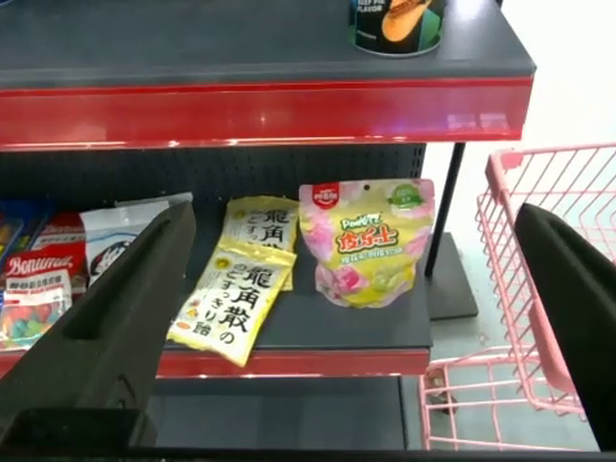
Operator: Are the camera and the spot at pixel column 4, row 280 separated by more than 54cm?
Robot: yes
